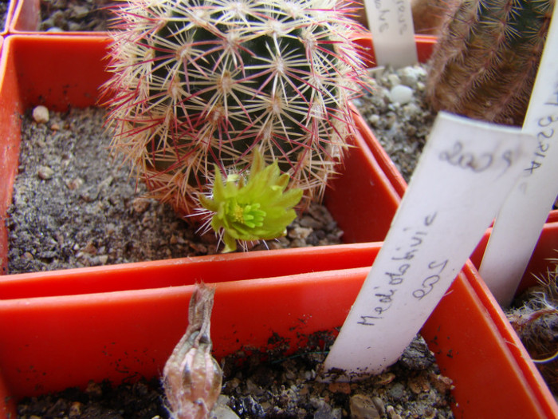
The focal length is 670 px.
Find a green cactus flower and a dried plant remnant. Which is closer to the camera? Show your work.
Green cactus flower: at (252, 203), depth ~ 14.1 cm
Dried plant remnant: at (193, 363), depth ~ 11.8 cm
Compare the depths: 11.8 < 14.1
Closer to the camera: dried plant remnant
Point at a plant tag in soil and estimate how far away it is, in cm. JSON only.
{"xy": [430, 237], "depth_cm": 11.9}
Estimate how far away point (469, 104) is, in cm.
20.8
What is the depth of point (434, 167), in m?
0.109
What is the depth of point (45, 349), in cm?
14.4
